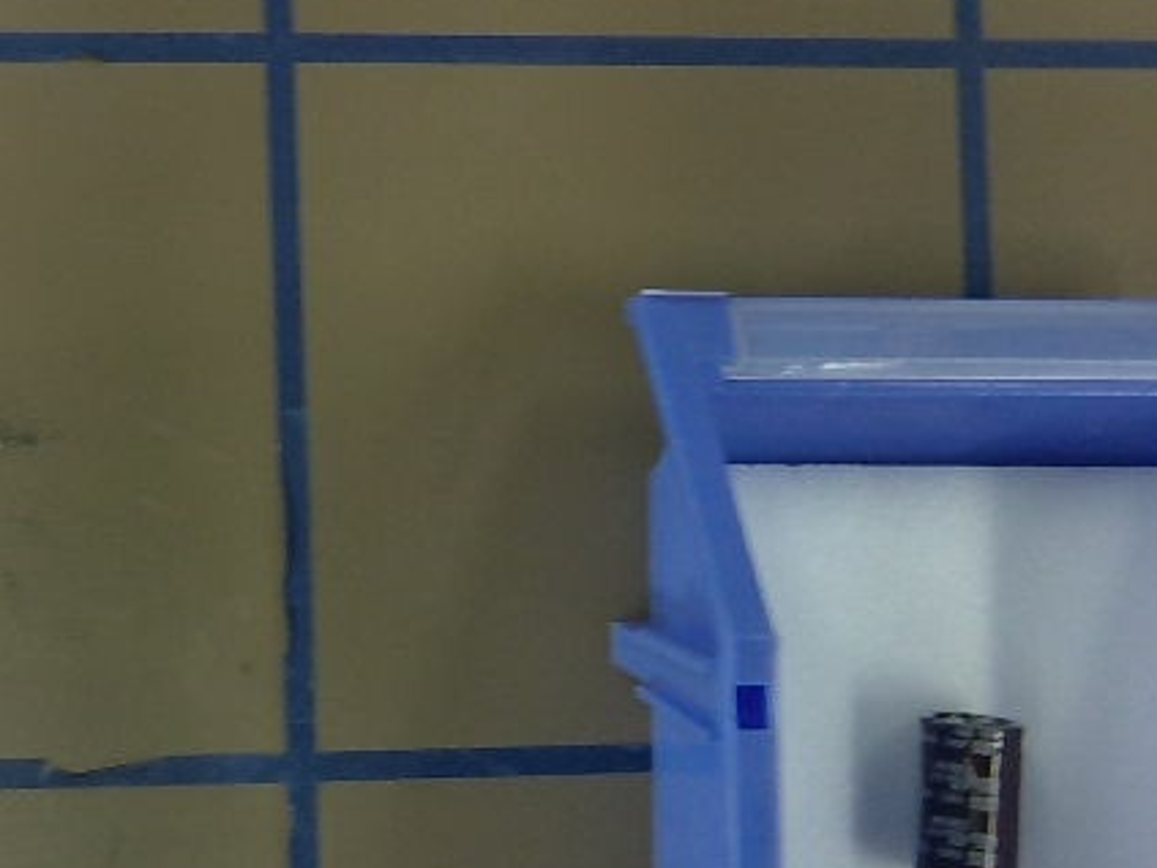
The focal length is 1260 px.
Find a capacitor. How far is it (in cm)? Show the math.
Location: (967, 839)
Opposite edges: (921, 803), (1017, 808)
Apparent size = √((1017 − 921)² + (808 − 803)²) = 96 px
Real size ≈ 2.9 cm
Depth = focal length × real size / apparent size = 1260 × 2.9 / 96 = 38.1 cm
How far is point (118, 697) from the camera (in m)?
0.412
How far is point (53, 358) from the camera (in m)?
0.413
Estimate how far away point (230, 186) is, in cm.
41.7
